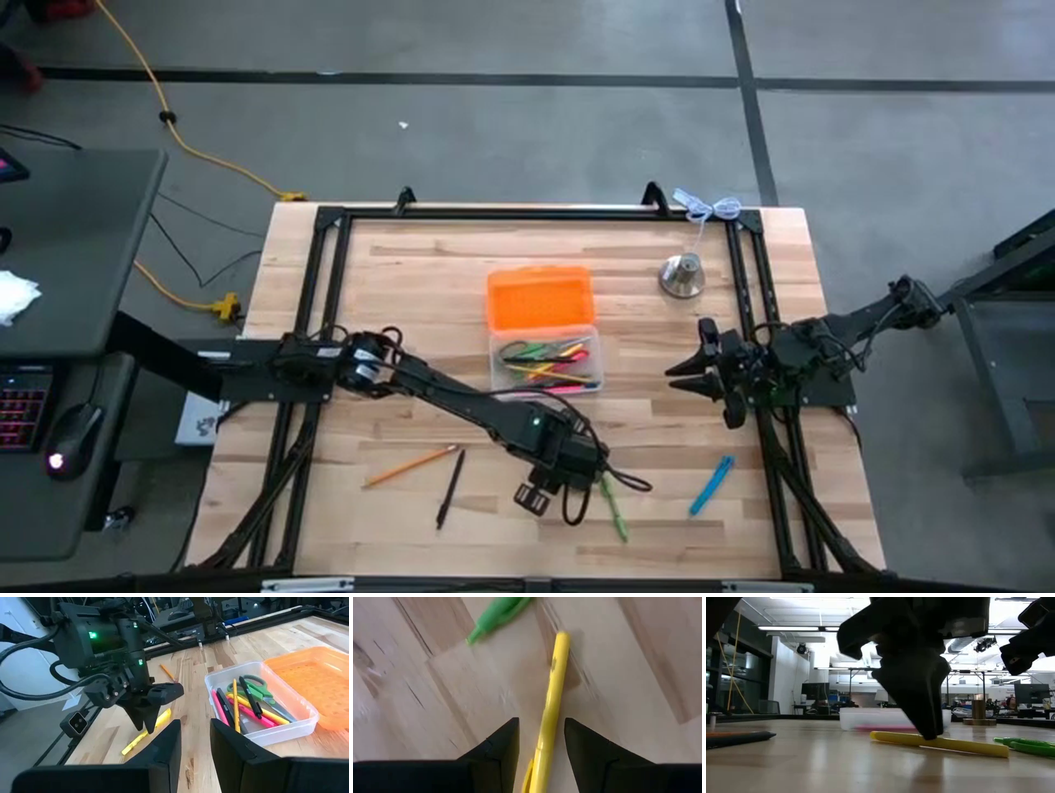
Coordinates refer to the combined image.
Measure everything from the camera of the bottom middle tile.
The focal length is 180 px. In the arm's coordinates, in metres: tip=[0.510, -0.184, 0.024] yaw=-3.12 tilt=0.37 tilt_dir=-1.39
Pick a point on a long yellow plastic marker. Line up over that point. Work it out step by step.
Long yellow plastic marker: pixel (548, 706)
Spot straight below the gripper: (544, 726)
Error right in the picture ≈ 0.002 m
Error up in the picture ≈ 0.013 m
Picture right, in the arm's axes = (cos(yaw), sin(yaw)) = (cos(-3.12), sin(-3.12)) = (-1.000, -0.022)
Picture up, in the arm's axes = (-sin(yaw), cos(yaw)) = (0.022, -1.000)
Move = error right · picture right + error up · picture up = 0.002 · (-1.000, -0.022) + 0.013 · (0.022, -1.000) = (-0.002, -0.013) m
New position = tip + move = (0.510, -0.184) + (-0.002, -0.013) = (0.508, -0.197) m
Distance to move = √((-0.002)² + (-0.013)²) = 0.013 m
Already lined up (within 0.02 m)? 0.013 < 0.02, so yes
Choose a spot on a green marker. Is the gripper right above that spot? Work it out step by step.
Green marker: pixel (498, 614)
Spot straight below the gripper: (544, 726)
Error right in the picture ≈ -0.027 m
Error up in the picture ≈ 0.072 m
Picture right, in the arm's axes = (cos(yaw), sin(yaw)) = (cos(-3.12), sin(-3.12)) = (-1.000, -0.022)
Picture up, in the arm's axes = (-sin(yaw), cos(yaw)) = (0.022, -1.000)
Move = error right · picture right + error up · picture up = -0.027 · (-1.000, -0.022) + 0.072 · (0.022, -1.000) = (0.029, -0.071) m
New position = tip + move = (0.510, -0.184) + (0.029, -0.071) = (0.539, -0.255) m
Distance to move = √(0.029² + (-0.071)²) = 0.077 m
Lined up (within 0.02 m)? 0.077 ≥ 0.02, so no
